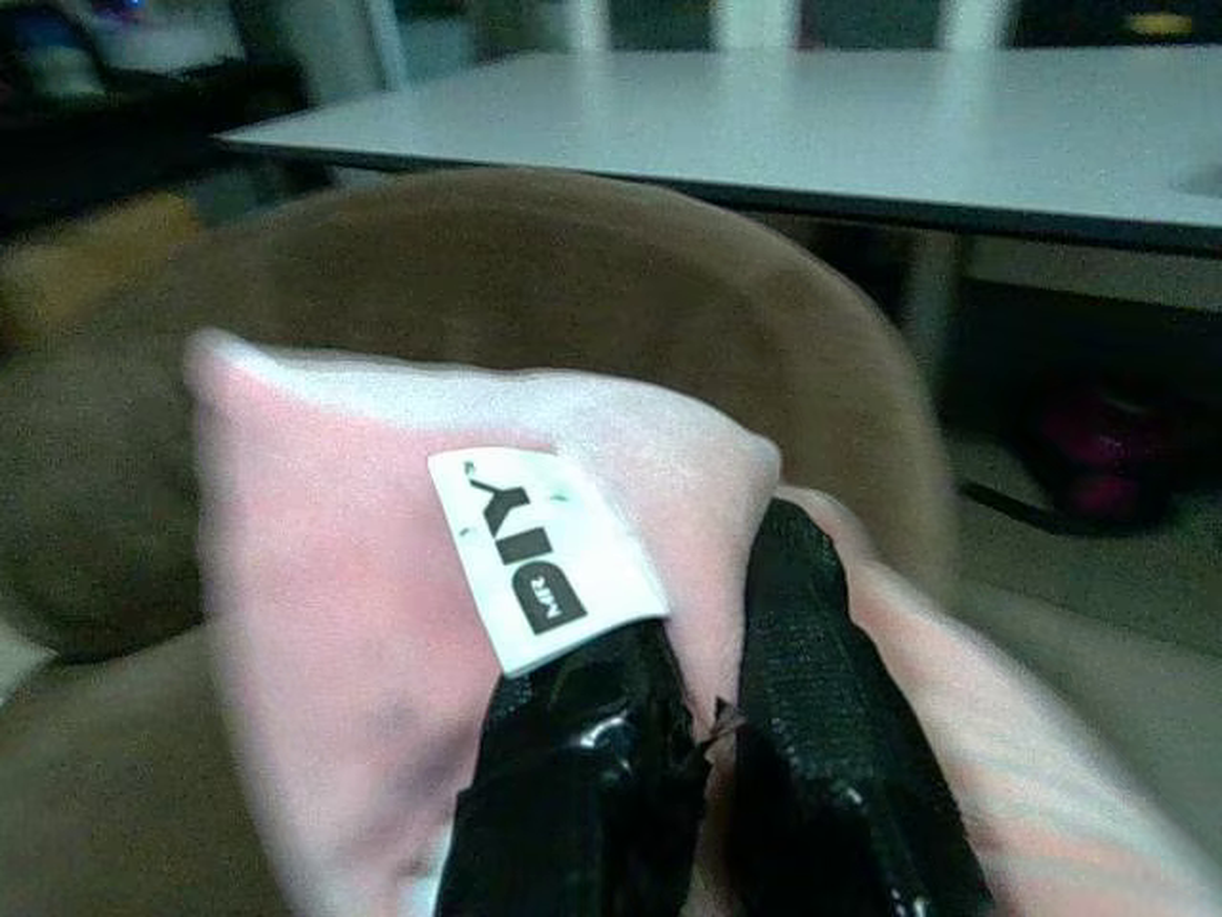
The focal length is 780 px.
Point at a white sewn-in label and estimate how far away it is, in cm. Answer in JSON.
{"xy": [558, 568], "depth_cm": 7.0}
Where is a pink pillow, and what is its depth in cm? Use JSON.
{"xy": [354, 654], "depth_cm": 10.3}
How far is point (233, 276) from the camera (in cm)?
80.1
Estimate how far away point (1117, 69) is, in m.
0.847
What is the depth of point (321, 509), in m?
0.112
